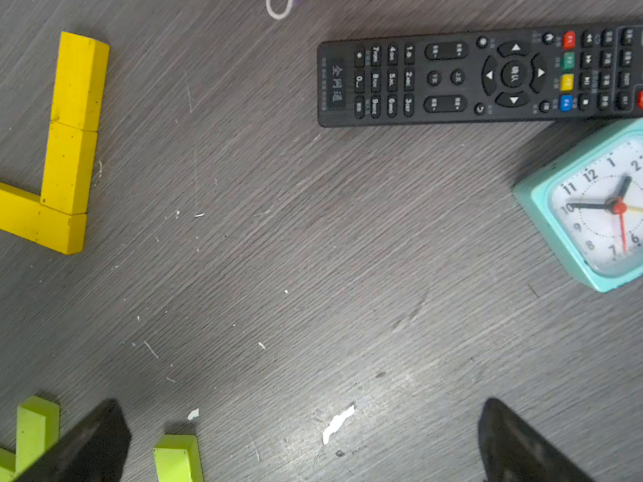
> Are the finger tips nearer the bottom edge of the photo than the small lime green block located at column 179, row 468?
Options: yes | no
no
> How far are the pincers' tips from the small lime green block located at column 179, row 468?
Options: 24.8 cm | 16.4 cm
24.8 cm
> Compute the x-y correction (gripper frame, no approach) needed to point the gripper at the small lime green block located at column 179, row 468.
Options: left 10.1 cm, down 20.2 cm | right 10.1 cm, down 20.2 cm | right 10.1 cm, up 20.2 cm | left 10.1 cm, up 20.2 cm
left 10.1 cm, down 20.2 cm
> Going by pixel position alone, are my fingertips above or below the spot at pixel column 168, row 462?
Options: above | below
above
